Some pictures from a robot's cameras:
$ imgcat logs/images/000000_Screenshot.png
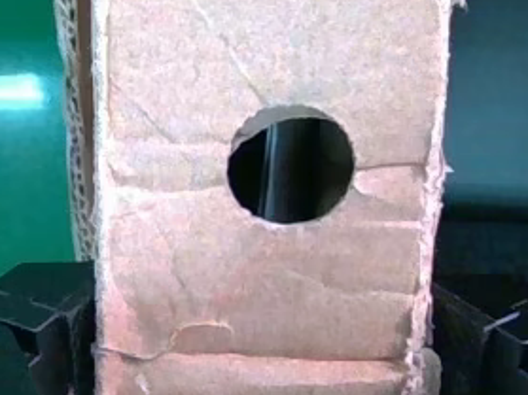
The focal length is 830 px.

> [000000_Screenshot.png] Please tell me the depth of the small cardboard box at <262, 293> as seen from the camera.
approximately 12.6cm
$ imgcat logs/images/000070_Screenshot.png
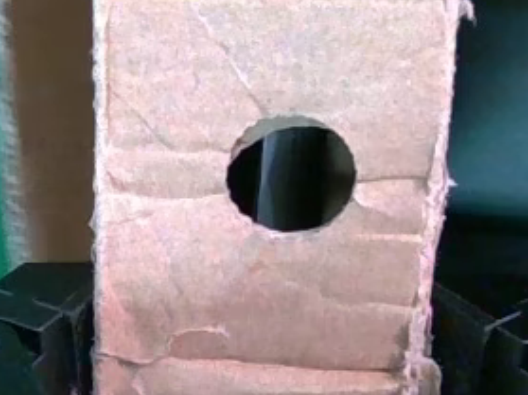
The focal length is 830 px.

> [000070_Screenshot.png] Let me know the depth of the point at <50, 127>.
approximately 19.1cm
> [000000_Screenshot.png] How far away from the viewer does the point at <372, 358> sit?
approximately 12.8cm
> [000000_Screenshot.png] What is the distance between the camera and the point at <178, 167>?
approximately 12.2cm
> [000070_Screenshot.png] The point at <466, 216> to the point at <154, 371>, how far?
approximately 28.9cm
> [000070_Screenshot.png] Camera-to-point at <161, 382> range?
approximately 13.2cm
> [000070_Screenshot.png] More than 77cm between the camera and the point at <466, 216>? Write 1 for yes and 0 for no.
0
